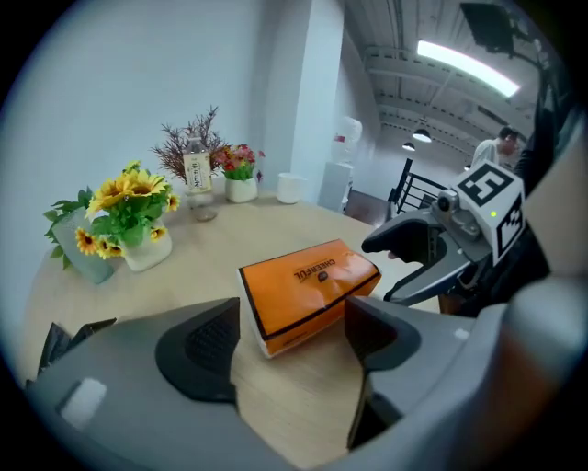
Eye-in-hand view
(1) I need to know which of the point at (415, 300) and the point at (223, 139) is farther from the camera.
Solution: point at (223, 139)
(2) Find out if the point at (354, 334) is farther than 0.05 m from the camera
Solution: yes
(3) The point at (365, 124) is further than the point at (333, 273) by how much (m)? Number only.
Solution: 2.372
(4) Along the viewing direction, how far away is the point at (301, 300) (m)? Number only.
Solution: 0.116
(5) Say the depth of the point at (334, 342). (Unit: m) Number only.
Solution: 0.151
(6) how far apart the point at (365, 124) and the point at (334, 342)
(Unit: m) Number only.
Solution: 3.894
